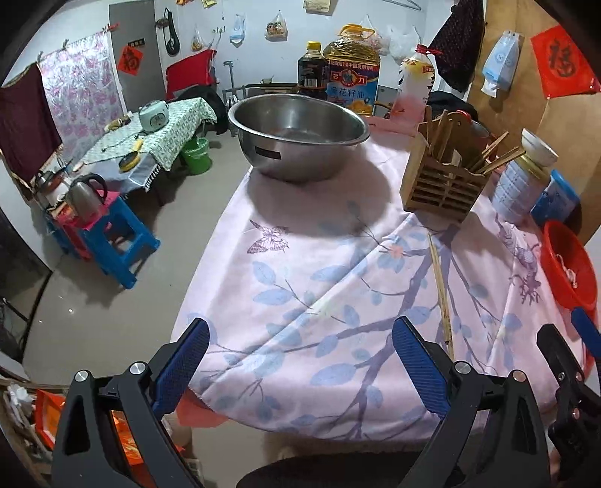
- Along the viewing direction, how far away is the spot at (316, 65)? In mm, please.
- 405 mm.
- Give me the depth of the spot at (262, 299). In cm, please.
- 29 cm.
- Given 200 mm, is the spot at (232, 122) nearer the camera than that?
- No.
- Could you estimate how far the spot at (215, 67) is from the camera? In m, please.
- 1.90 m.
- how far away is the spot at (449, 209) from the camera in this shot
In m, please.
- 0.37 m.
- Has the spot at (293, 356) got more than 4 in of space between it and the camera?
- Yes.
